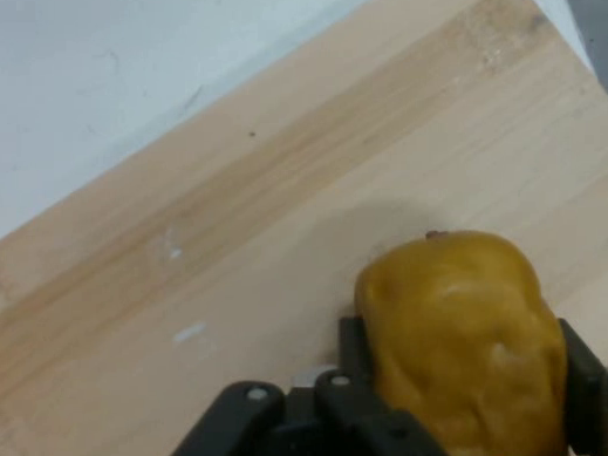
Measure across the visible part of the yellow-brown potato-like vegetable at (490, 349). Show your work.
Real span ≈ 4.2 cm
Opposite edges: (375, 377), (561, 333)
Span in pixels = √((561 − 375)² + (377 − 333)²) = 191 px
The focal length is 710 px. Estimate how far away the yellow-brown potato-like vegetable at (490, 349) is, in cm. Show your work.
Distance from the camera = focal length × real span / span in pixels = 710 × 4.2 / 191 = 15.6 cm
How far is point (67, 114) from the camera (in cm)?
24.3
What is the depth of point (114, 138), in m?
0.242
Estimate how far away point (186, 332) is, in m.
0.223
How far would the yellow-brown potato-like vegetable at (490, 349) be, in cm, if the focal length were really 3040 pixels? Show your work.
Distance from the camera = focal length × real span / span in pixels = 3040 × 4.2 / 191 = 66.8 cm
